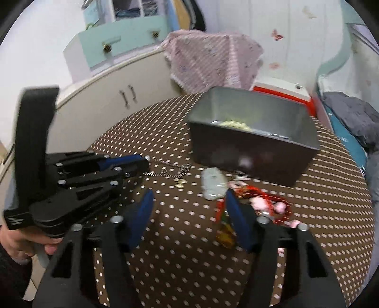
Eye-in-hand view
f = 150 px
| closer one (the jade pendant at (213, 183), the grey box at (251, 147)) | The grey box |
